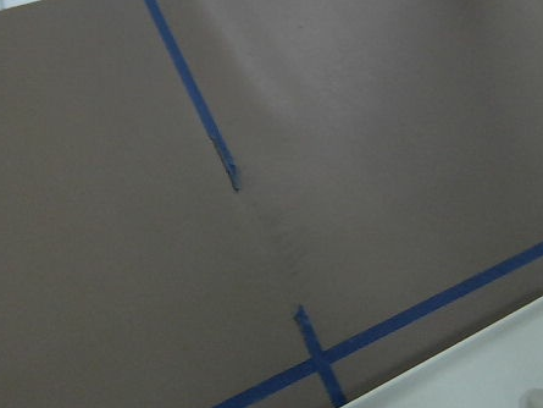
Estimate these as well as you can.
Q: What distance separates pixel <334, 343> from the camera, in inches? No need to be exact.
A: About 15 in
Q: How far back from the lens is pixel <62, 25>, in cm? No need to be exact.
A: About 46 cm
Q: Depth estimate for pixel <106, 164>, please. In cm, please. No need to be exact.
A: About 41 cm
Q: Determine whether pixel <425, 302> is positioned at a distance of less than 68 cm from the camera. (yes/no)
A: Yes
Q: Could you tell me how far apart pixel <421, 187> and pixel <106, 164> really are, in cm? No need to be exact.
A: About 23 cm
